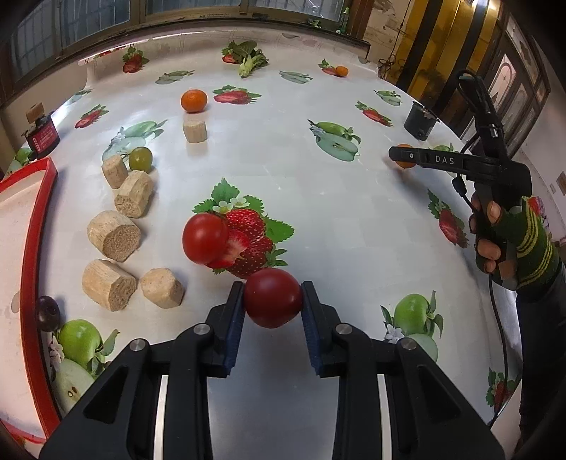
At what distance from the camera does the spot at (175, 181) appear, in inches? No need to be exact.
7 in
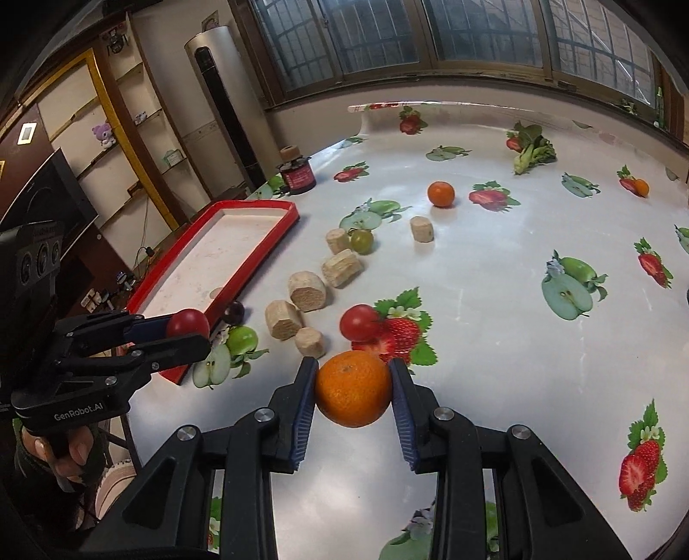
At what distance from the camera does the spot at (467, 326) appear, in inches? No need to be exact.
8 in
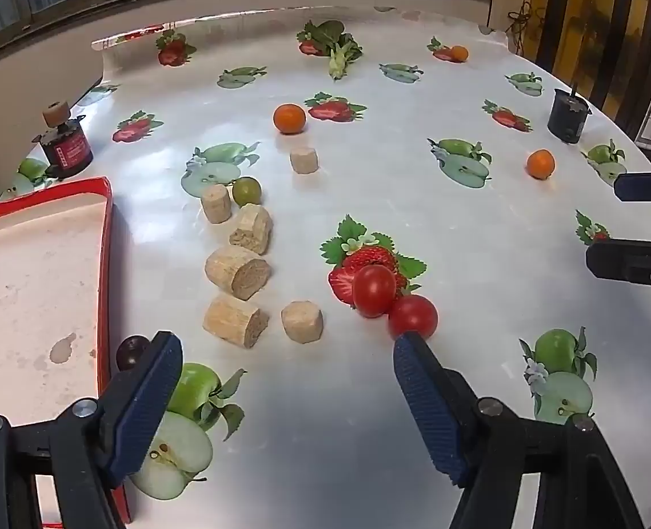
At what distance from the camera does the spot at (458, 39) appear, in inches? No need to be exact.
24 in
